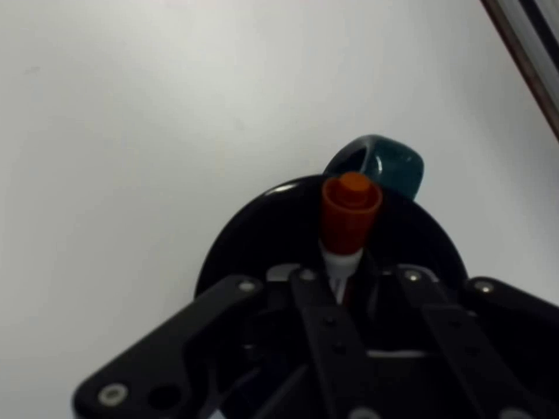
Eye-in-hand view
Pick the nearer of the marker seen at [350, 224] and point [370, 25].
The marker seen at [350, 224]
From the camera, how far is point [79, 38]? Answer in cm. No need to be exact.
23 cm
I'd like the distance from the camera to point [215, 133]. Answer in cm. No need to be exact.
24 cm
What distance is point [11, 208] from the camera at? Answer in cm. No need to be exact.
21 cm
